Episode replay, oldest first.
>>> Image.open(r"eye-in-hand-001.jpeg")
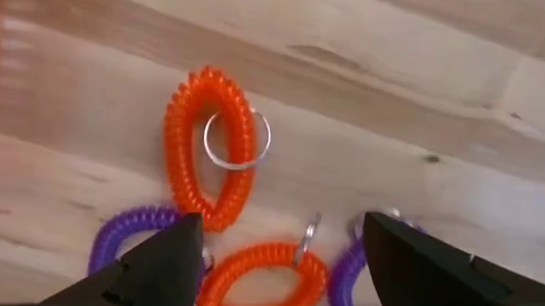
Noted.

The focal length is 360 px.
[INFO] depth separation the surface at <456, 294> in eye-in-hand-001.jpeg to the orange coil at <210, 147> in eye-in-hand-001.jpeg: 73 millimeters
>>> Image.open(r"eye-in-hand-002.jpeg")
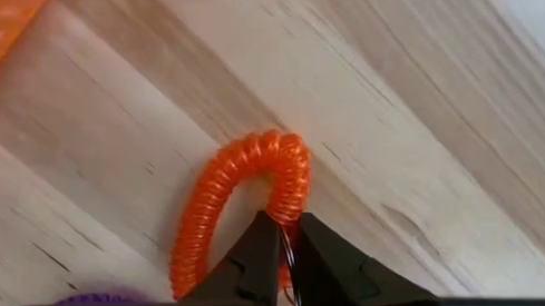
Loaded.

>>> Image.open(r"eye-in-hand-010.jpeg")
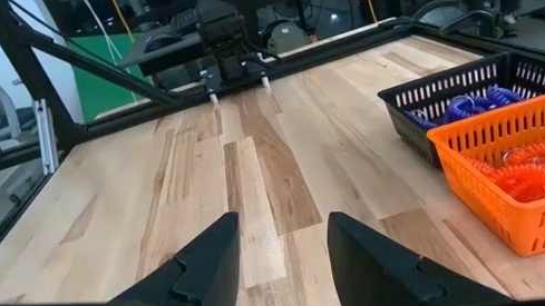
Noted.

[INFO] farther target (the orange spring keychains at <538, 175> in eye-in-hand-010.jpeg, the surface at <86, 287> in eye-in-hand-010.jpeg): the surface at <86, 287> in eye-in-hand-010.jpeg
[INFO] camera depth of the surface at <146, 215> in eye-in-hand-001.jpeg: 143 millimeters
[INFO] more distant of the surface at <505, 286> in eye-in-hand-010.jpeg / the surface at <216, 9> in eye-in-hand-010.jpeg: the surface at <216, 9> in eye-in-hand-010.jpeg
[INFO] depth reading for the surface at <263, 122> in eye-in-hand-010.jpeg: 558 millimeters
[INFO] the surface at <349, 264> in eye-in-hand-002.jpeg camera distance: 72 millimeters
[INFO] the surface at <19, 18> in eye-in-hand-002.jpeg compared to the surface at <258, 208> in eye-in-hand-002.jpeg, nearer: the surface at <19, 18> in eye-in-hand-002.jpeg
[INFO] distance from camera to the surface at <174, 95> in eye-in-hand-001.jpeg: 132 millimeters
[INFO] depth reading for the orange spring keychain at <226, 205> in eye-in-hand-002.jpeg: 108 millimeters
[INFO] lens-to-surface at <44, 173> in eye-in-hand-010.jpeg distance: 631 millimeters
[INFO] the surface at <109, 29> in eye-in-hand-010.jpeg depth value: 3474 millimeters
